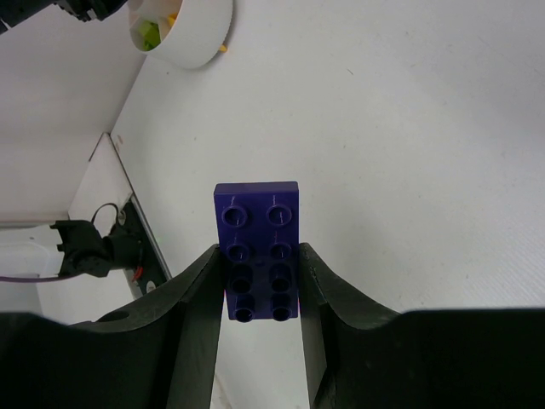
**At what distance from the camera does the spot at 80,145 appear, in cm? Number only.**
74.3

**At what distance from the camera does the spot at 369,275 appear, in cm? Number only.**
34.5

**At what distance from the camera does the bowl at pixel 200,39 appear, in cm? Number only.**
45.3

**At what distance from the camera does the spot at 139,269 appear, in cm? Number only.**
61.9

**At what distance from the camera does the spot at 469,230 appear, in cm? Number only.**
28.8

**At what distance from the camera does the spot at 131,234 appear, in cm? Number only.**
62.8

